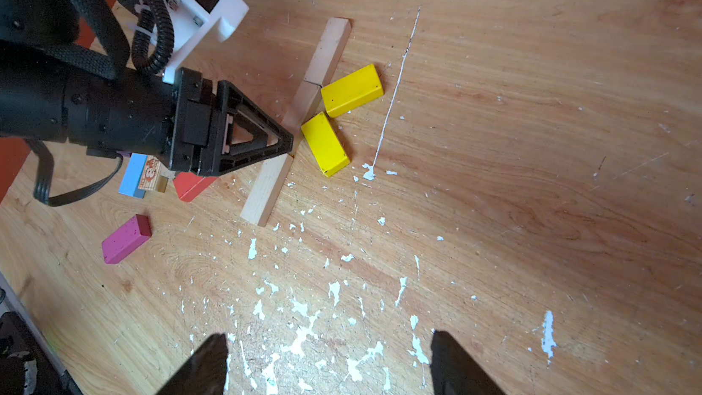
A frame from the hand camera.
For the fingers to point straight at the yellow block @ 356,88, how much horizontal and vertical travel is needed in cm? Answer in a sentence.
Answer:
Slide 2.5 centimeters right and 4.1 centimeters up.
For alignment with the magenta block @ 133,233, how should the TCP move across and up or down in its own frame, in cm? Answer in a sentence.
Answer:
Move 23.6 centimeters left and 11.1 centimeters down.
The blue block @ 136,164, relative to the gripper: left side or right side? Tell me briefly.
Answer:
Should be left.
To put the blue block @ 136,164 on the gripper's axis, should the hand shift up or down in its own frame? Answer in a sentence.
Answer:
You'd move down.
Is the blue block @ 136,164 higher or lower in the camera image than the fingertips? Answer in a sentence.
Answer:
The blue block @ 136,164 is higher in the camera image.
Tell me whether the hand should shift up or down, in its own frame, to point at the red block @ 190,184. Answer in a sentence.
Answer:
Move the gripper down.
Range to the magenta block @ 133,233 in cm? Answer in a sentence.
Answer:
I'd estimate 33.9 centimeters.
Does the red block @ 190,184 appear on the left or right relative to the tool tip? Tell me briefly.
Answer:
Looks like left.
